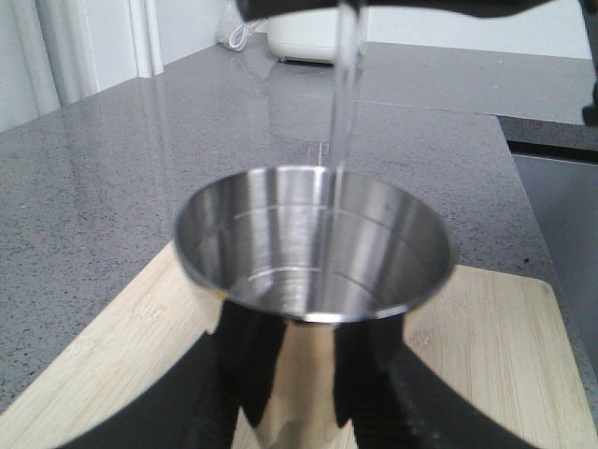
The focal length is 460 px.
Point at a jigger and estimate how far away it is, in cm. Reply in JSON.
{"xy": [314, 276], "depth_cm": 10.0}
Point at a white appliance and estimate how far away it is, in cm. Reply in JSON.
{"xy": [300, 36], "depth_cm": 96.2}
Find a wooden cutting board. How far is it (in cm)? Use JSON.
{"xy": [491, 334], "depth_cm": 28.2}
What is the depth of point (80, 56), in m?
0.715
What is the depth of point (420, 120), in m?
0.704
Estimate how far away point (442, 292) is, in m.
0.315
